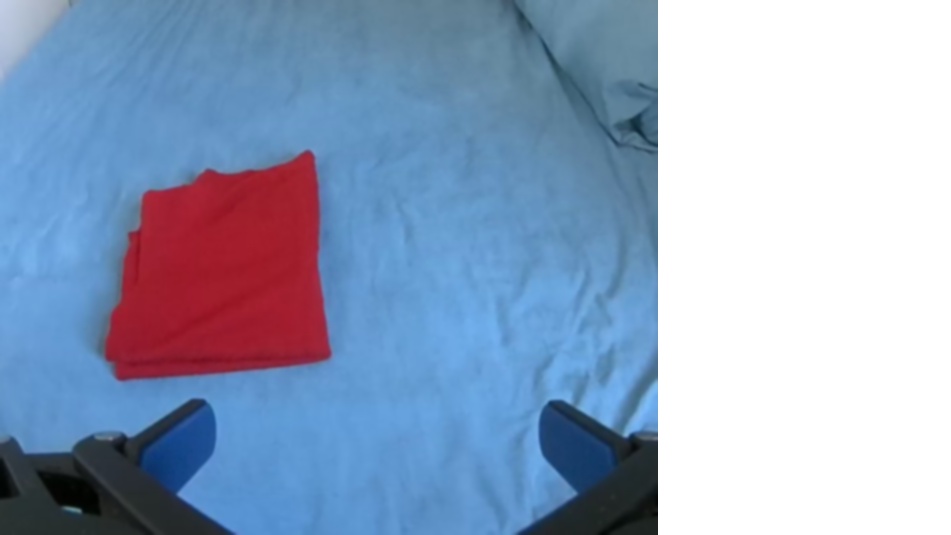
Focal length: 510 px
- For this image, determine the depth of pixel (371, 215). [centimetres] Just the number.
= 65.3
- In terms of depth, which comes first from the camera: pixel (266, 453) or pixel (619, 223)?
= pixel (266, 453)
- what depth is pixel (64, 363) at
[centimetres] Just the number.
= 54.2
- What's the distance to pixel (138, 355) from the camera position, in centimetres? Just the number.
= 54.2
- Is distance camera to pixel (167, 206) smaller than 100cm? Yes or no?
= yes
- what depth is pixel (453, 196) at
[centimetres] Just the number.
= 66.7
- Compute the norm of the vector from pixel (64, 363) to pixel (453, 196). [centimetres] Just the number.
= 54.0
